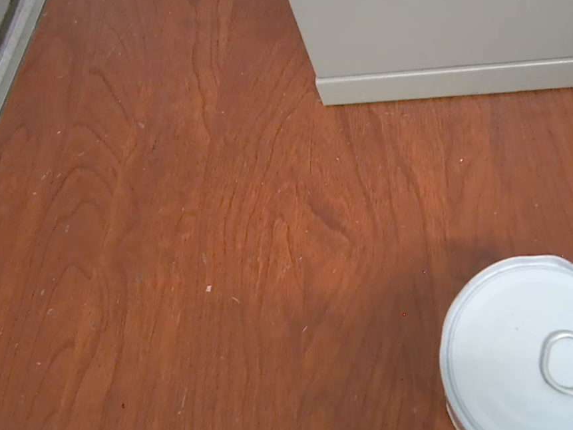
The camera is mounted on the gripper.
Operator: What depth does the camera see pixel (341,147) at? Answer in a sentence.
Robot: It's about 297 millimeters away.
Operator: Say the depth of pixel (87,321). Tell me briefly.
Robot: 302 millimeters, roughly.
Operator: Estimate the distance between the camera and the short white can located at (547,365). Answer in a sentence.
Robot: The short white can located at (547,365) sits about 141 millimeters away.
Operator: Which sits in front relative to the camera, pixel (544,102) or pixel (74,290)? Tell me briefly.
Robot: Pixel (544,102), I think.
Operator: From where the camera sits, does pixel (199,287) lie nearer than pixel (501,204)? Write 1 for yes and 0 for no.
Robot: 0
